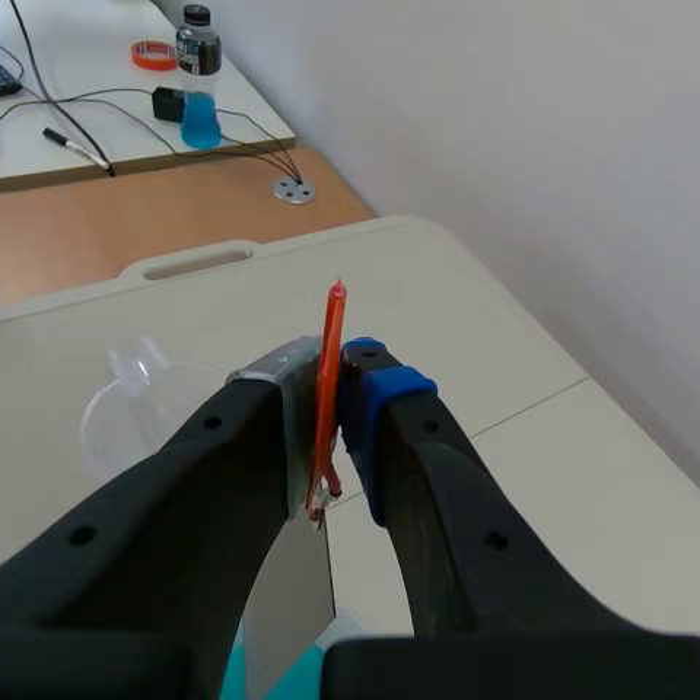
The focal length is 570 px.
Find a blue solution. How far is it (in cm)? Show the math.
Position in the image: (199, 124)
Edge pixels: (201, 92), (201, 148)
Size in pixels = 148 - 92 = 56 px
True size ≈ 9.0 cm
Depth = focal length · true size / size in pixels = 570 · 9.0 / 56 = 91.6 cm
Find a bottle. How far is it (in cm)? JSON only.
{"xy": [199, 43], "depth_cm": 85.6}
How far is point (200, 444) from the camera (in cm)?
8.3
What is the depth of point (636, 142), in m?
0.58
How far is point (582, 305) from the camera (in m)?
0.70
